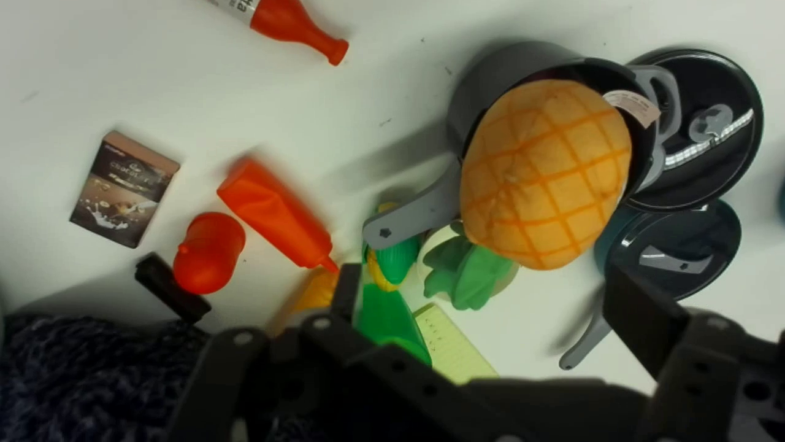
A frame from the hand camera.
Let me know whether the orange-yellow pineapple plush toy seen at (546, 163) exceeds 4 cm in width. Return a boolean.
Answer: True
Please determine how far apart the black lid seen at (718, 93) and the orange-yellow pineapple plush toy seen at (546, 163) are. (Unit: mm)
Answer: About 204 mm
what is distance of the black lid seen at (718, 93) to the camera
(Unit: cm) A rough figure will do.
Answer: About 32 cm
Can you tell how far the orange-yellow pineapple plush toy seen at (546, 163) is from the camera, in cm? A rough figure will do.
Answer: About 21 cm
